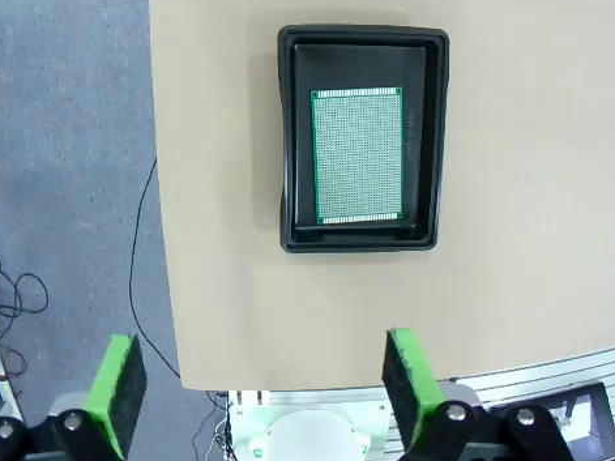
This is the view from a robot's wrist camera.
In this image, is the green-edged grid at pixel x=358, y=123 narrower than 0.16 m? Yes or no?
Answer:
Yes
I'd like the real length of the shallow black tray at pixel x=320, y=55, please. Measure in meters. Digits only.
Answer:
0.187
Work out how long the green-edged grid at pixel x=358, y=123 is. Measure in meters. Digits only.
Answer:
0.119
